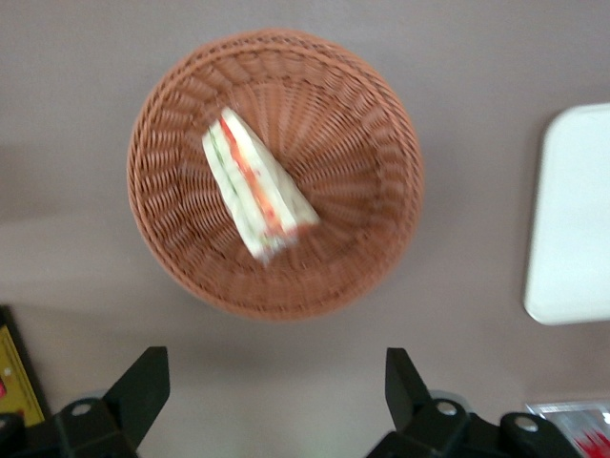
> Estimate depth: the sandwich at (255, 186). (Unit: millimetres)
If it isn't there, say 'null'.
Roughly 319 mm.
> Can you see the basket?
yes
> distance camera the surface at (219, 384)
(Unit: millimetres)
Estimated at 520 mm.
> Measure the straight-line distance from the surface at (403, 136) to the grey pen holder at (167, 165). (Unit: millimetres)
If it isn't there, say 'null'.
null
